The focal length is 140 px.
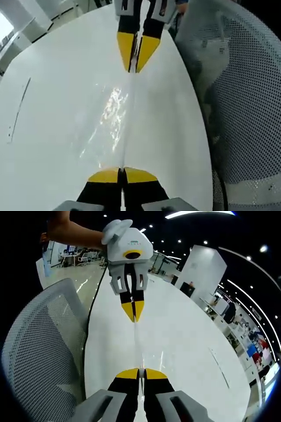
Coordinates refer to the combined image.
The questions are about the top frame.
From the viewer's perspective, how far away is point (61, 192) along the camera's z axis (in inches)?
8.11

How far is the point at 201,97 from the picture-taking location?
0.880 feet

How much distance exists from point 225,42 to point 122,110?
247 millimetres

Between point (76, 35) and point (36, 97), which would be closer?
point (36, 97)

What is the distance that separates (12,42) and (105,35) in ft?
9.022

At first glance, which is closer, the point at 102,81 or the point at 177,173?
the point at 177,173

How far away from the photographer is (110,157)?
0.752 ft

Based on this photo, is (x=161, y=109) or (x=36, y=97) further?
(x=36, y=97)

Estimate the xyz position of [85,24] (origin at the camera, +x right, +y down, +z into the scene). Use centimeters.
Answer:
(-25.1, -40.0, 52.8)

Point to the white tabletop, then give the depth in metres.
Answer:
(39, 143), 0.274 metres

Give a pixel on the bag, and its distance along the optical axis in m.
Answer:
(113, 114), 0.270 m

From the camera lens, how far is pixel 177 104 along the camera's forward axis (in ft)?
0.821

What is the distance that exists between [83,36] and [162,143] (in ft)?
1.630

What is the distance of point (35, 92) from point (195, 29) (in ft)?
1.744

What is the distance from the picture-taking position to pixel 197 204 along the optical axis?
0.161 meters

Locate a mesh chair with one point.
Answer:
(259, 99)

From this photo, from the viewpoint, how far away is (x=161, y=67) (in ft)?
0.975

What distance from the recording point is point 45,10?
283.5 centimetres

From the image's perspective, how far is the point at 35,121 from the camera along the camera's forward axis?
312 mm

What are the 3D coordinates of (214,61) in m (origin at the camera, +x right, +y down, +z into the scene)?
(0.151, -0.086, 0.231)
